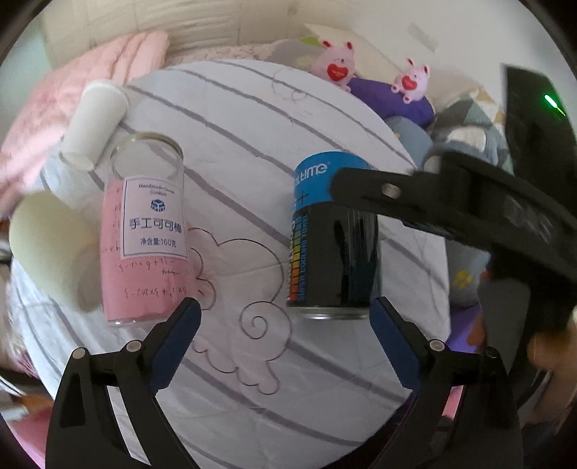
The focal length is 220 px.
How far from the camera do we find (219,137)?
206 millimetres

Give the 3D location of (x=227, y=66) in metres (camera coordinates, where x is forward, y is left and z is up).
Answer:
(0.256, 0.086, 0.260)

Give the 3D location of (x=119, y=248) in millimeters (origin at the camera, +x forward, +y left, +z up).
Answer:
(97, 89, -6)

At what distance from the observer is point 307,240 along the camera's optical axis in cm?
13.3

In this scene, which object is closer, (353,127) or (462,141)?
(353,127)

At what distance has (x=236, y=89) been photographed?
0.237 m

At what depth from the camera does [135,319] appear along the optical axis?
0.293ft

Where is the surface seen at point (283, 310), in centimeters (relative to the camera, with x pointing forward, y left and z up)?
(16.0, 0.0, -5.5)

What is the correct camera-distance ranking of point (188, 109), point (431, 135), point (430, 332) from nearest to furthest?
1. point (430, 332)
2. point (188, 109)
3. point (431, 135)

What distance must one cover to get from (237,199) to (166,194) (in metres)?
0.072

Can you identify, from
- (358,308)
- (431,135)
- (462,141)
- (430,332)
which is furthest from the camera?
(431,135)

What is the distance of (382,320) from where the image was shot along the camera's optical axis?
0.093m

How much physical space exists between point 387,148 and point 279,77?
18.0 centimetres

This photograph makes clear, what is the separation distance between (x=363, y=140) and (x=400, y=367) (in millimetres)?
242

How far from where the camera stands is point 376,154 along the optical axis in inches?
9.15

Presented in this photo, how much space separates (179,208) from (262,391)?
0.464 ft

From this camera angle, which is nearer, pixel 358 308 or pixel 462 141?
pixel 358 308

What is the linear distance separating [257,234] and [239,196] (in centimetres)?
3.8

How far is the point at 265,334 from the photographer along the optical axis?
152 millimetres

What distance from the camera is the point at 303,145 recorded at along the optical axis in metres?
0.217

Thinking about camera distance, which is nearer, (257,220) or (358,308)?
(358,308)

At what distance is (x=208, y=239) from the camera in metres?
0.170

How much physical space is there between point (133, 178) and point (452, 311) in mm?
696
